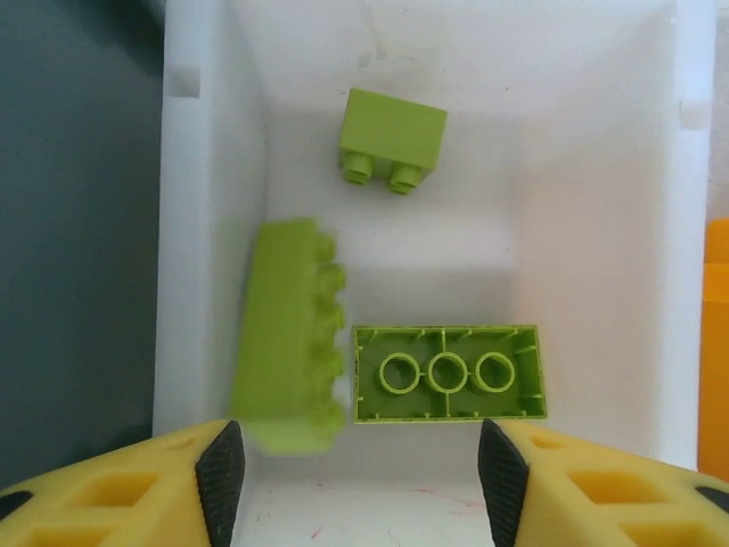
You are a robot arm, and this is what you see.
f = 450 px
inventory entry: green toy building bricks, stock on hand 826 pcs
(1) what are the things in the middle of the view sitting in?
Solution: a white plastic bin
(2) Is pixel <486, 96> nearer to the camera than pixel <691, 467>, or the other way round?
Solution: pixel <691, 467>
(3) Would the spot at pixel <447, 372> be farther from the viewpoint than the white bin at pixel <592, 228>? True or false?
Solution: true
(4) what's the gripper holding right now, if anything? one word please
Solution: nothing
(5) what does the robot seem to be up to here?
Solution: picking up toy bricks
(6) From the camera's point of view, which is nearer: pixel <212, 212> or pixel <452, 185>?
Solution: pixel <212, 212>
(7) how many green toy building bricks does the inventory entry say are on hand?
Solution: the entry lists 826 pcs on hand.
